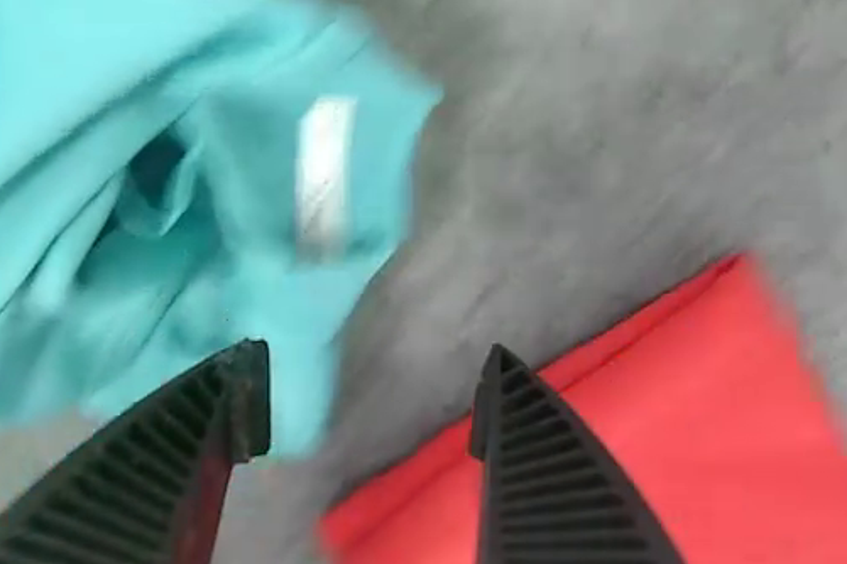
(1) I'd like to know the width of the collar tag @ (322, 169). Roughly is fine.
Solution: 15 millimetres
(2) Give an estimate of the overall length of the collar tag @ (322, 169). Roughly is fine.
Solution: 47 millimetres
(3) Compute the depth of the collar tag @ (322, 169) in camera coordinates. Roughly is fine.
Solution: 211 millimetres
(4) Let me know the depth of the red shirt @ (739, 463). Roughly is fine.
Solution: 247 millimetres
